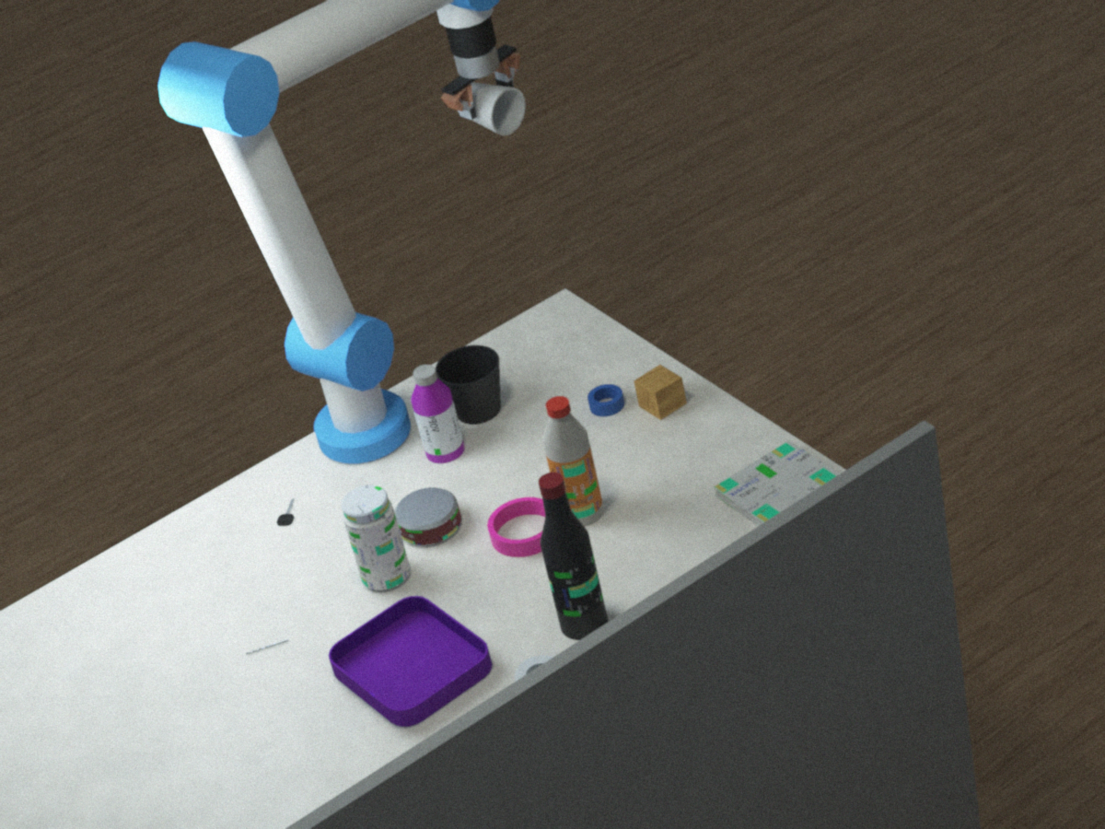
- Tell me the distance between the camera and the point at column 837, row 267.
- The point at column 837, row 267 sits 4.94 m from the camera.
- Give me the depth of the cup at column 498, row 107.
- The range from the camera to the cup at column 498, row 107 is 3.56 m.
- Find the distance between the jar at column 375, row 537 and the cup at column 498, row 107.
- Measured point to point, the jar at column 375, row 537 and the cup at column 498, row 107 are 0.72 m apart.
- Give the depth of the point at column 65, row 81 relative to the camera.
- The depth of the point at column 65, row 81 is 6.14 m.
- What distance separates the jar at column 375, row 537 from the camera?
- Relative to the camera, the jar at column 375, row 537 sits at a depth of 3.16 m.
- From where this photo was taken, how far away is the tray at column 410, row 660?
- From where the picture was taken, the tray at column 410, row 660 is about 3.10 m away.
- What's the distance to the point at column 425, row 450 from the camera position?
- The depth at the point at column 425, row 450 is 3.41 m.
